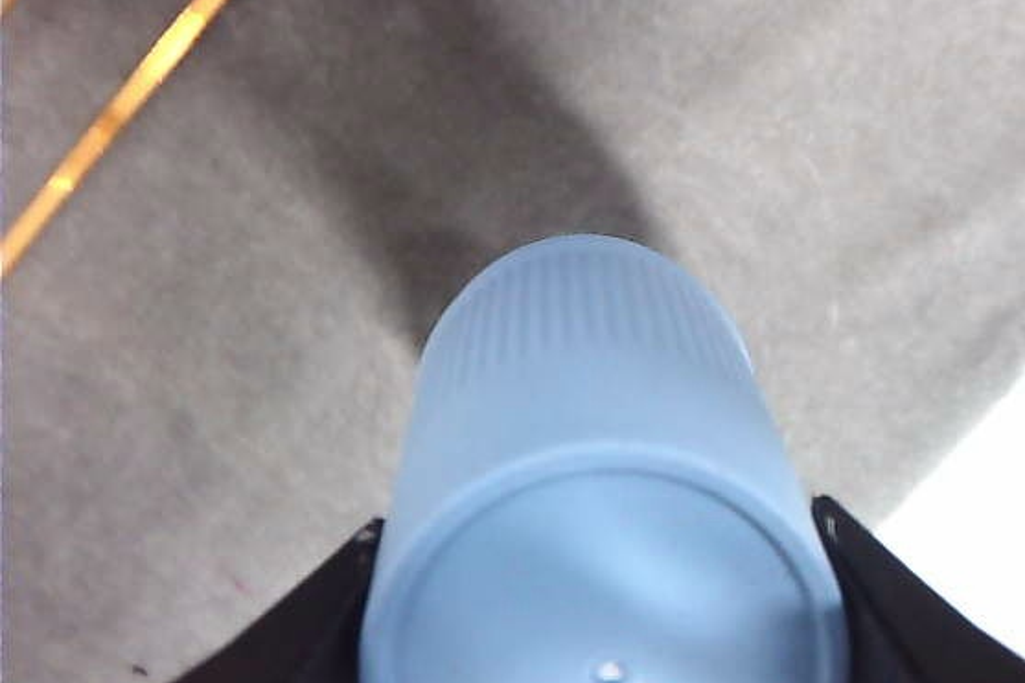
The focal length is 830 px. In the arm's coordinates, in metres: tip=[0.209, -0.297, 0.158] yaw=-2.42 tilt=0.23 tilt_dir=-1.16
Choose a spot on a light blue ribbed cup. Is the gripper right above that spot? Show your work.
Light blue ribbed cup: at (602, 601)
Going straight down, the gripper lands at: (609, 536)
Gap right in the picture ≈ -0.003 m
Gap up in the picture ≈ 0.007 m (measured in the arm's xy plane; from this camera angle, the point appears below the landing spot)
Picture right, in the arm's axes = (cos(yaw), sin(yaw)) = (cos(-2.42), sin(-2.42)) = (-0.751, -0.661)
Picture up, in the arm's axes = (-sin(yaw), cos(yaw)) = (0.661, -0.751)
Move = gap right × picture right + gap up × picture up = -0.003 × (-0.751, -0.661) + 0.007 × (0.661, -0.751) = (0.007, -0.003) m
New position = tip + move = (0.209, -0.297) + (0.007, -0.003) = (0.216, -0.300) m
Distance to move = √(0.007² + (-0.003)²) = 0.008 m
Lined up (within 0.02 m)? 0.008 < 0.02, so yes
